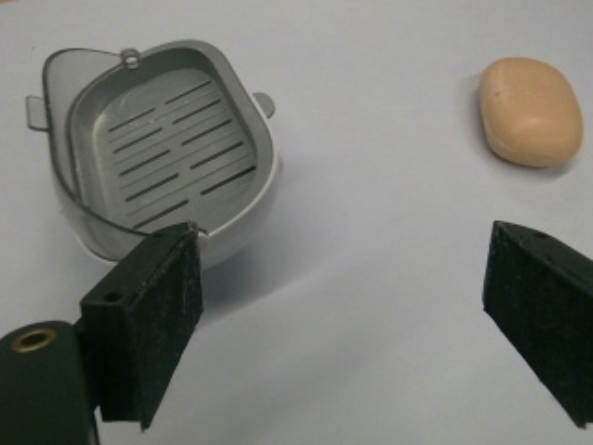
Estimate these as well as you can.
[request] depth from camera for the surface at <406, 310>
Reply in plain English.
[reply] Approximately 17.9 cm.
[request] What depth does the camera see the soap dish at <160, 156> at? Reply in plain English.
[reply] 18.7 cm.
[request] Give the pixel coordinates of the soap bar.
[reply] <530, 112>
